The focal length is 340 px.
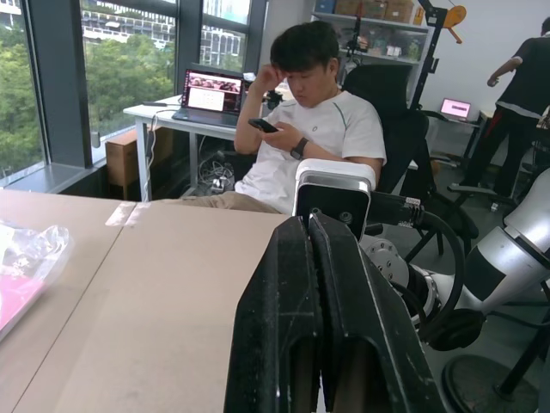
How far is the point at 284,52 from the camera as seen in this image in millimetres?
990

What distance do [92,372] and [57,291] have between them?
140 mm

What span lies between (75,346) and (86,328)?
2.5cm

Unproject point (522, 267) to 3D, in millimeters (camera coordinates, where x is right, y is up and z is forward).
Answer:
(225, -56, 308)

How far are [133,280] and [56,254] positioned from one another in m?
0.105

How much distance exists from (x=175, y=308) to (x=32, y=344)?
0.153m

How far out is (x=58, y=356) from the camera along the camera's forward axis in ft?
1.144

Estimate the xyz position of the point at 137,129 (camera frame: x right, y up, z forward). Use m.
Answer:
(-0.589, 0.327, 1.443)

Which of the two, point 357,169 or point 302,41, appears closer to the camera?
point 357,169

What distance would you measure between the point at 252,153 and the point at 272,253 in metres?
1.116

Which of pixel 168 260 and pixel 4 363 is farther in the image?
pixel 168 260

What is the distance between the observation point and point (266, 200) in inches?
40.06

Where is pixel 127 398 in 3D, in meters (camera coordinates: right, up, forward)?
(-0.143, -0.185, 0.322)

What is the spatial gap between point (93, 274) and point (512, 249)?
1.640ft

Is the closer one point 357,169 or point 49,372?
point 357,169

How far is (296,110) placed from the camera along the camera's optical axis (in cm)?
111.3

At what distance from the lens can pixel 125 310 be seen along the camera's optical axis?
0.419 metres

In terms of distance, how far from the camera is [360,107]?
41.60 inches

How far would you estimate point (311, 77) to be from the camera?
1.025 meters

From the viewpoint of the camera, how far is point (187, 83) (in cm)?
155.0

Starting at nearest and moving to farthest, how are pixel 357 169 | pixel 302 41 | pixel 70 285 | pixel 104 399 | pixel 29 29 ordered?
1. pixel 357 169
2. pixel 104 399
3. pixel 70 285
4. pixel 302 41
5. pixel 29 29

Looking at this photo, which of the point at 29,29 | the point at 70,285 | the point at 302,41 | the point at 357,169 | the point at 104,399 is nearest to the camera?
the point at 357,169

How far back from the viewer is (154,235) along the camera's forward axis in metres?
0.572
